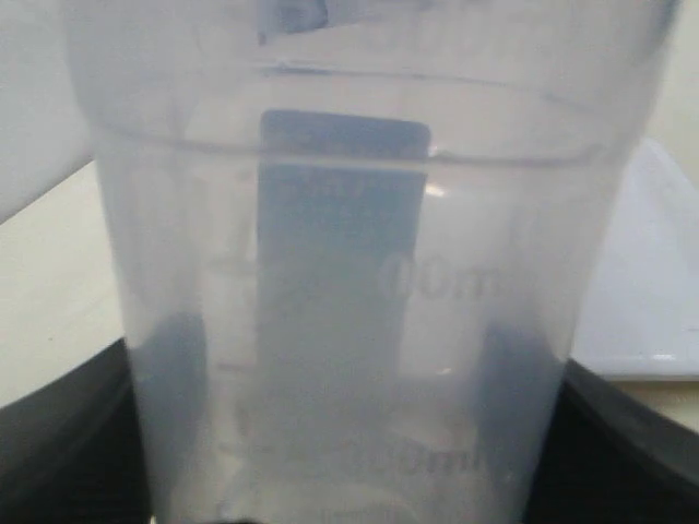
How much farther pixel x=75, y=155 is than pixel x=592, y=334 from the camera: 12.7 in.
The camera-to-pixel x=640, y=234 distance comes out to 9.5 in.
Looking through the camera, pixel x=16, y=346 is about 11.0 in away.
